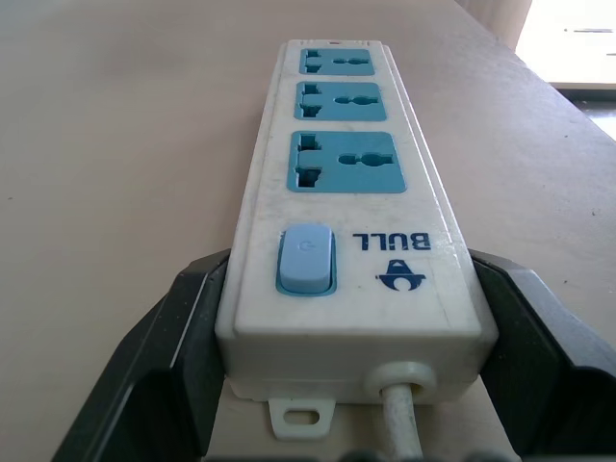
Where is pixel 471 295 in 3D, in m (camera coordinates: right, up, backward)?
(0.034, -0.013, -0.079)

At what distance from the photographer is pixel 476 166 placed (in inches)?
6.63

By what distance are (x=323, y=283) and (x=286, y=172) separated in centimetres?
4.4

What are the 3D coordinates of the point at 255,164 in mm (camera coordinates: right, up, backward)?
(-16, 22, -120)

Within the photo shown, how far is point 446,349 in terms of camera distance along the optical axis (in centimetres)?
7.6

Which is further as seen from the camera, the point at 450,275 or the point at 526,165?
the point at 526,165

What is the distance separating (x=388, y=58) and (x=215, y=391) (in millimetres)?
170

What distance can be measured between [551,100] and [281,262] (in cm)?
21.5

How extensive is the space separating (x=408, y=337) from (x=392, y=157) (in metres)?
0.062

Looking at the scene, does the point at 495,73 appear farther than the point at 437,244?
Yes

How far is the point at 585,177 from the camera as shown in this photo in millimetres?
161

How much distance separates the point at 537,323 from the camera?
65mm

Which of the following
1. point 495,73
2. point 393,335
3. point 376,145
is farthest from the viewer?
point 495,73

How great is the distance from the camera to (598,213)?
0.143 meters

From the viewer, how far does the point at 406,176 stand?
0.111 m

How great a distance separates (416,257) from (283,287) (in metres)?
0.032

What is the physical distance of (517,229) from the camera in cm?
13.8

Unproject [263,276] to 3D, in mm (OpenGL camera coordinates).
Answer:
(-10, -10, -83)

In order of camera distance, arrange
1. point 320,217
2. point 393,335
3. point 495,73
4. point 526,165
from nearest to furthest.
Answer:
point 393,335, point 320,217, point 526,165, point 495,73

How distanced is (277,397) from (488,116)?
0.182 m

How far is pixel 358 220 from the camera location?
0.097 metres

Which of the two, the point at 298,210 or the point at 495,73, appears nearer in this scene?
the point at 298,210

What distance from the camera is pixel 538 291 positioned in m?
0.072
